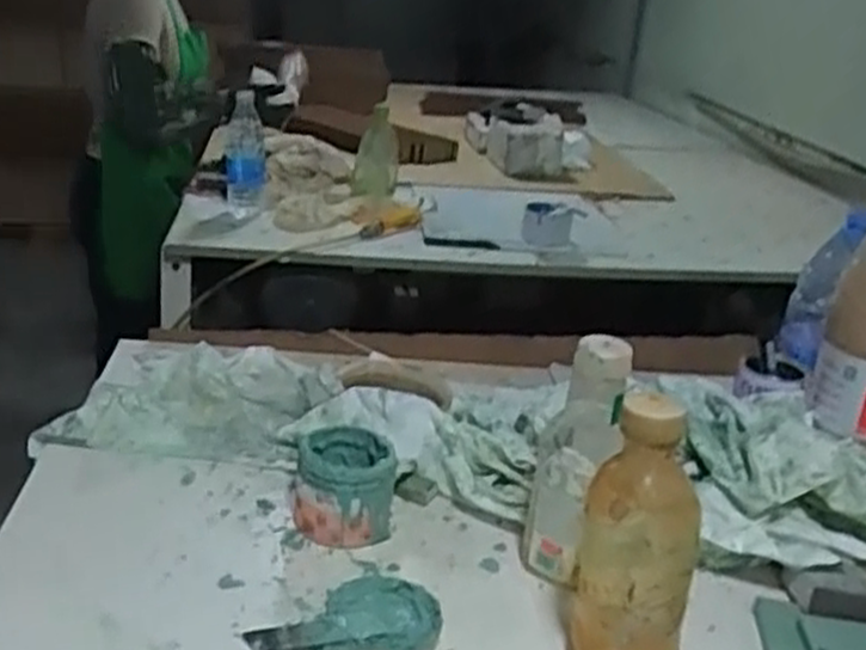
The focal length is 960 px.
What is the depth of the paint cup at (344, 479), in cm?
82.5
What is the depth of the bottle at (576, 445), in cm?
75.1
